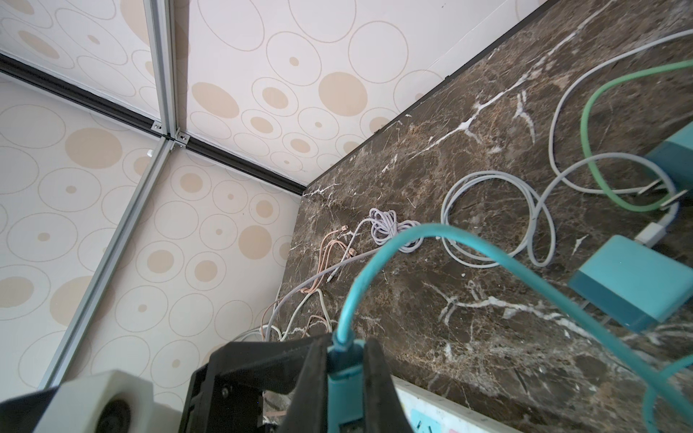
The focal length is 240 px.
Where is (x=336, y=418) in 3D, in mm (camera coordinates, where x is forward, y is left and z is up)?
(68, 3, -54)

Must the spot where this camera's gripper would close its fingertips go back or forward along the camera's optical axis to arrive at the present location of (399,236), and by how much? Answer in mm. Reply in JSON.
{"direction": "back", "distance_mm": 21}

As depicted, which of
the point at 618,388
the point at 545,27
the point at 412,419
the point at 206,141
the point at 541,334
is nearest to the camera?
the point at 618,388

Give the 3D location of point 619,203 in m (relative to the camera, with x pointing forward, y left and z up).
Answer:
(0.167, -0.189, 0.007)

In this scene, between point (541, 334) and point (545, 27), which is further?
point (545, 27)

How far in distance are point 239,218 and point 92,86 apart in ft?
1.509

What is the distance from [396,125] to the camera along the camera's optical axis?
18.75 inches

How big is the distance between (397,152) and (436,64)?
14.9 cm

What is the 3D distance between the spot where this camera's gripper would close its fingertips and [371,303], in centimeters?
29.9

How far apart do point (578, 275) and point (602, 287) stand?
14 mm

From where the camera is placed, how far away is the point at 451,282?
277 mm

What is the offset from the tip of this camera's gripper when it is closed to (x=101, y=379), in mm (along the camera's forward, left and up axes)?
(8, 103, -15)

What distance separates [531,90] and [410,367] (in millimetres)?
327

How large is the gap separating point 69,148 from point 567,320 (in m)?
0.980

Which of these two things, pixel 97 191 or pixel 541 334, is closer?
pixel 541 334

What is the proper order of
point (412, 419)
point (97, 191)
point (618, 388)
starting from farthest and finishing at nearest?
point (97, 191), point (412, 419), point (618, 388)

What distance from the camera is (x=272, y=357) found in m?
0.155

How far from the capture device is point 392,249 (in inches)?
2.87

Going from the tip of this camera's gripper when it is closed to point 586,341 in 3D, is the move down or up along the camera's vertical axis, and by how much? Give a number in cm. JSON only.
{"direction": "down", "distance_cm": 3.6}

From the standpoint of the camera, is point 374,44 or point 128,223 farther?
point 128,223

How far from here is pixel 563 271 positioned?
19.8 cm

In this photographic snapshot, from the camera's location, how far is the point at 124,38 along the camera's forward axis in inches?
18.34

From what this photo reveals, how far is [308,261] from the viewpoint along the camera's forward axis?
2.089 ft

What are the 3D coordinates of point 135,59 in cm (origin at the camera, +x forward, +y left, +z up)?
(50.7, 44.2, 30.4)

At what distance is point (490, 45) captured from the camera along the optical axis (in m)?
0.360

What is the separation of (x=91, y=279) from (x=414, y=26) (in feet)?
2.708

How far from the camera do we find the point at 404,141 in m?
0.437
